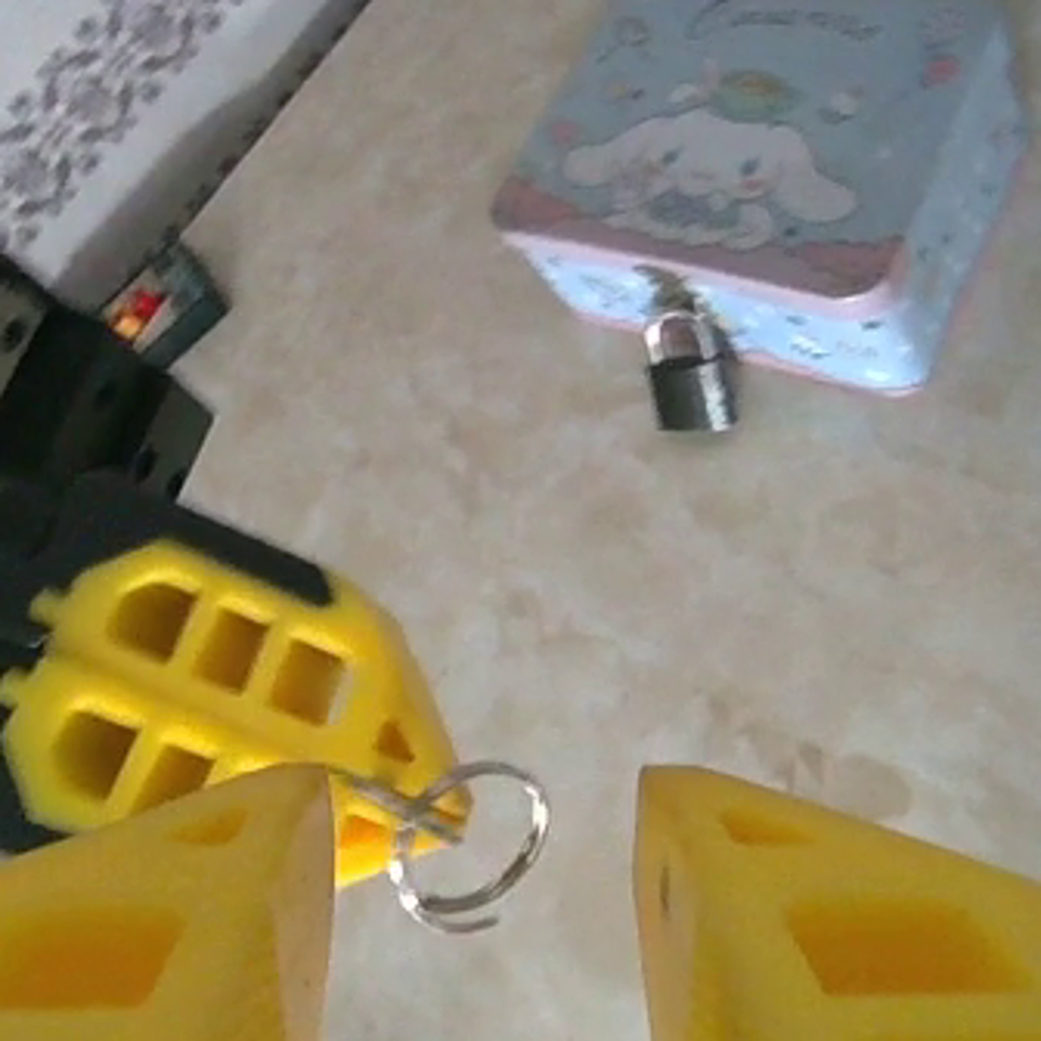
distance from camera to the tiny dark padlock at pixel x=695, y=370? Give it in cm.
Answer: 47.3 cm.
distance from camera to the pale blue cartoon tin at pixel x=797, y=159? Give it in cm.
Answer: 43.7 cm.
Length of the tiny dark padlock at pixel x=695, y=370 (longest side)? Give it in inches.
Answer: 1.9 in.
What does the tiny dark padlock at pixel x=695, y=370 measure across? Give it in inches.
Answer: 1.3 in.
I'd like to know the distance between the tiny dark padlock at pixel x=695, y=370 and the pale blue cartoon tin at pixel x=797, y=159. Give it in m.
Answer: 0.089 m.
